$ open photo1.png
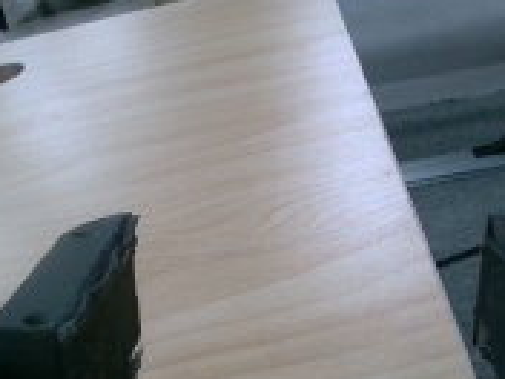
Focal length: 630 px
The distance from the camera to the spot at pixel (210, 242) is 0.225 m.
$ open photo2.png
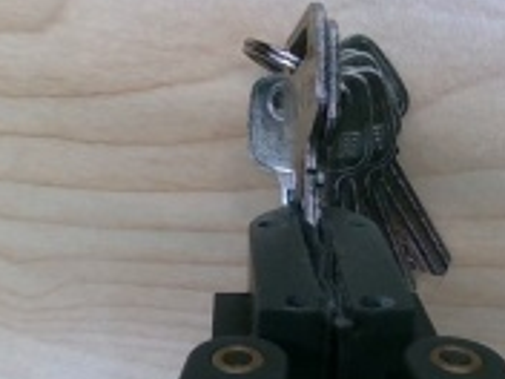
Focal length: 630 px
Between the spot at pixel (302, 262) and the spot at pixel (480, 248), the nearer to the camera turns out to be the spot at pixel (302, 262).
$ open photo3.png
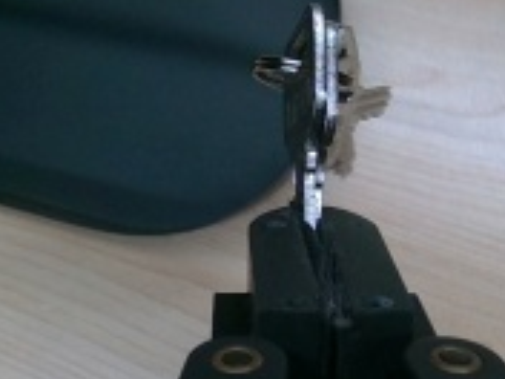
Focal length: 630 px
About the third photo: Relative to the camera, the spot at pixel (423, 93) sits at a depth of 0.249 m.
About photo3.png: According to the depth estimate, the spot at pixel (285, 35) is 0.256 m from the camera.
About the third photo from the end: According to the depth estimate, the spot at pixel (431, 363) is 0.159 m from the camera.
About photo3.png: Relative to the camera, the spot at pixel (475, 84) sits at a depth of 0.246 m.
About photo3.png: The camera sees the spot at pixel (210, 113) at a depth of 0.259 m.
